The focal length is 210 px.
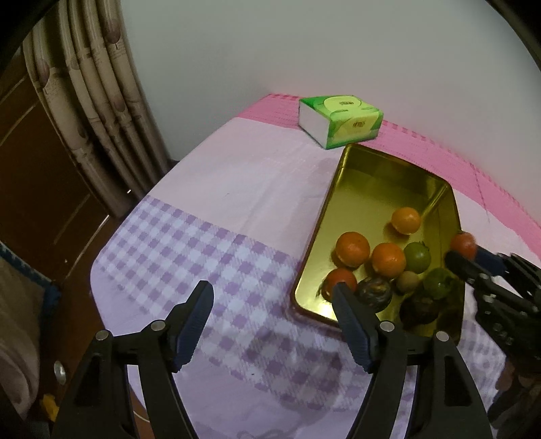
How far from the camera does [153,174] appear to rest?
3.129 ft

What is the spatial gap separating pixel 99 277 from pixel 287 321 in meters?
0.253

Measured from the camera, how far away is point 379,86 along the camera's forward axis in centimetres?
33.8

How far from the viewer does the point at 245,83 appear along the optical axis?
1.616 feet

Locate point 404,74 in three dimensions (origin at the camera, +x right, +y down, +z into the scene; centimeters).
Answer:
(28.2, -32.5, 28.2)

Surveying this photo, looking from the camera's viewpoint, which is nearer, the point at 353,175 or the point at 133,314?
the point at 133,314

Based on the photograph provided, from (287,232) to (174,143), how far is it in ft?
2.965

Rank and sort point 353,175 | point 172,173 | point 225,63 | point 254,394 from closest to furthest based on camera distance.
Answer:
point 254,394
point 353,175
point 172,173
point 225,63

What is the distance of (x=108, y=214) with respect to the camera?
86.0 cm

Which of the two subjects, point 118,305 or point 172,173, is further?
point 172,173

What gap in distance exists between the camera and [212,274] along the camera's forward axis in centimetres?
21.3

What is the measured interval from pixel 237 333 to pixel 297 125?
1.200ft

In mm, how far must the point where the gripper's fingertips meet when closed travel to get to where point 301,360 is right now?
97

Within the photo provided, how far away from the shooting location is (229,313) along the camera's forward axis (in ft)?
0.619

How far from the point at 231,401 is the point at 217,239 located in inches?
6.96

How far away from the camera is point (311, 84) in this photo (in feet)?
1.366

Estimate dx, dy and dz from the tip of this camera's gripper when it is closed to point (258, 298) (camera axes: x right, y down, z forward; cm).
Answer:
(-1.3, 3.5, 6.6)

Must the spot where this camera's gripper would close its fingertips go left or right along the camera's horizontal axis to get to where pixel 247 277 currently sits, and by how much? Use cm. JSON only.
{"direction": "left", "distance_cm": 2.5}

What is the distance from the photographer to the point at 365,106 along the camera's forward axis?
0.304 metres

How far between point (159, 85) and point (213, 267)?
0.831 metres

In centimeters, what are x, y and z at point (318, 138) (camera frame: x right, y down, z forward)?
(8.1, -15.4, 32.9)

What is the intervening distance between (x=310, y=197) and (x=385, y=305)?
16.1cm

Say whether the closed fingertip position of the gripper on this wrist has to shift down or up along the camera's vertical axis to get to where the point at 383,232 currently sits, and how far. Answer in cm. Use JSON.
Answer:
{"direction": "up", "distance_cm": 2.9}

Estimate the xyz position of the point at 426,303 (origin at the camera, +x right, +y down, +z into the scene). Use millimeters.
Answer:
(154, 75, 155)

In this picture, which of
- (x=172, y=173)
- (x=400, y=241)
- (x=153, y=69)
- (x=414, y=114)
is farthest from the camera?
(x=153, y=69)

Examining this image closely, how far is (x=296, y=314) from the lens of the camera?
0.186m
